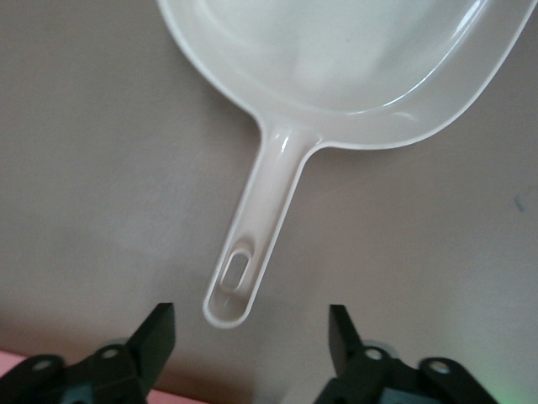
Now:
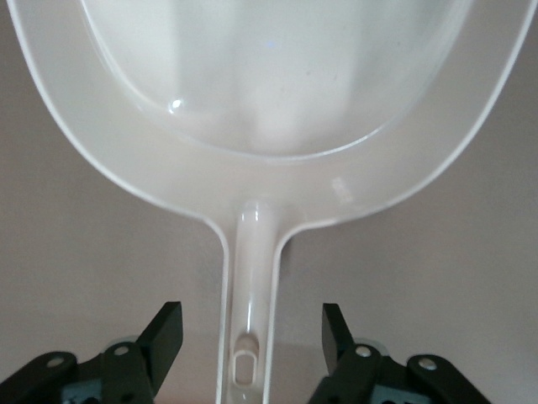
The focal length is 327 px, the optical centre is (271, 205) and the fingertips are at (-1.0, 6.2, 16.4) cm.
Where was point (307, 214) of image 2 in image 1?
[334, 136]
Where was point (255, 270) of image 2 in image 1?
[274, 181]
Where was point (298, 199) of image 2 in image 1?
[324, 126]
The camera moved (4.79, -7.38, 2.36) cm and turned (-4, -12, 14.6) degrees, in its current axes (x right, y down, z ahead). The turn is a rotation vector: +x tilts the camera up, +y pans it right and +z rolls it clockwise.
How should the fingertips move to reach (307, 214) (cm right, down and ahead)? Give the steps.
In image 1: (334, 136)
Lens distortion: small
Corrected for the turn = (334, 136) rotated by (4, 12, -14.6) degrees = (386, 83)
Disparity in y = 83 − 214 = -131 px
Pixels from centre = 83 − 205 = -122 px
Depth = (focal length × move down − pixels from centre × move ahead) / disparity = (327 × (-7.38) − (-122) × 2.36) / (-131) = (-2413.26 − (-287.92)) / (-131) = -2125.34 / (-131) = 16.2 cm
Right of the camera = (x − centre x) × depth / focal length = (307 − 271) × 16.2 / 327 = 1.8 cm
Down from the camera = (y − centre y) × depth / focal length = (214 − 205) × 16.2 / 327 = 0.4 cm
Offset = (right, down, depth) − fingertips = (1.8, 0.4, 16.2) − (-1.0, 6.2, 16.4) = (2.8, -5.8, -0.2) cm
Between the fingers? no
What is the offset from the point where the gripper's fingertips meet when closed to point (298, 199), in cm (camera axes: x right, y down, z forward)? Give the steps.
In image 1: (324, 126)
Lens distortion: small
Corrected for the turn = (324, 126) rotated by (4, 12, -14.6) degrees = (372, 76)
Disparity in y = 76 − 199 = -123 px
Pixels from centre = 76 − 205 = -129 px
Depth = (focal length × move down − pixels from centre × move ahead) / disparity = (327 × (-7.38) − (-129) × 2.36) / (-123) = (-2413.26 − (-304.44)) / (-123) = -2108.82 / (-123) = 17.1 cm
Right of the camera = (x − centre x) × depth / focal length = (298 − 271) × 17.1 / 327 = 1.4 cm
Down from the camera = (y − centre y) × depth / focal length = (199 − 205) × 17.1 / 327 = -0.3 cm
Offset = (right, down, depth) − fingertips = (1.4, -0.3, 17.1) − (-1.0, 6.2, 16.4) = (2.4, -6.5, 0.7) cm
Between the fingers? no
